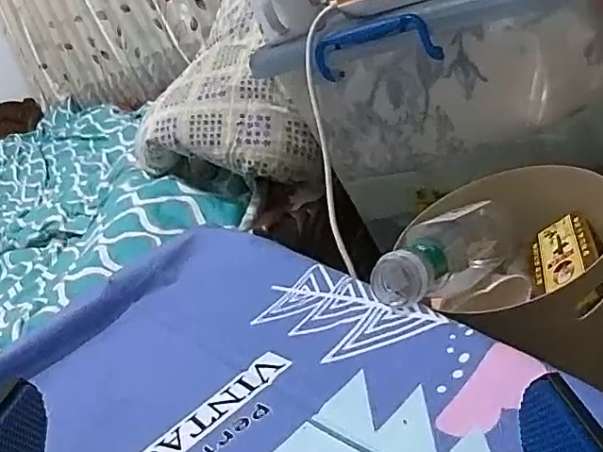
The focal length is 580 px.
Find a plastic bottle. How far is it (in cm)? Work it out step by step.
Pixel: (447, 253)
Edge pixels: (428, 220), (455, 294)
Size in pixels = sqrt((455 - 428)**2 + (294 - 220)**2) = 79 px
True size ~ 6.3 cm
Distance from the camera = focal length * true size / size in pixels = 580 * 6.3 / 79 = 46.3 cm
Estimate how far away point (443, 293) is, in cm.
43.0
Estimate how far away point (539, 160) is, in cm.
56.7
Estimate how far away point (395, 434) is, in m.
0.31
